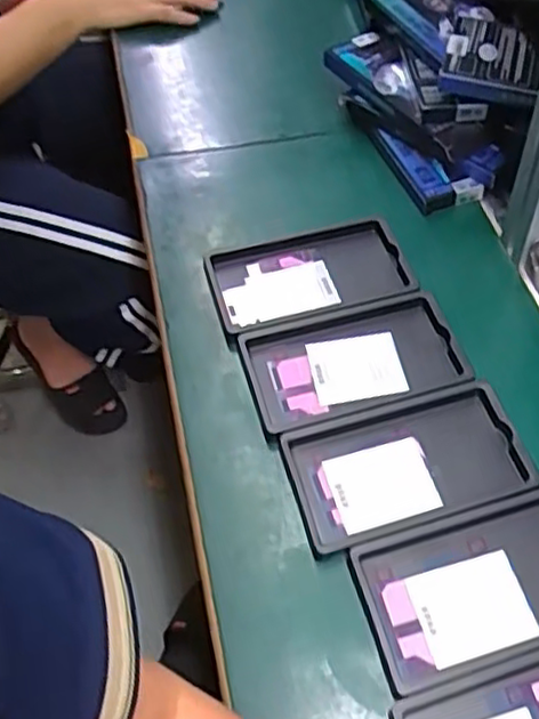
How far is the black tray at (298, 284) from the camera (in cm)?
61.4
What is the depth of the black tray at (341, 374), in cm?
56.4
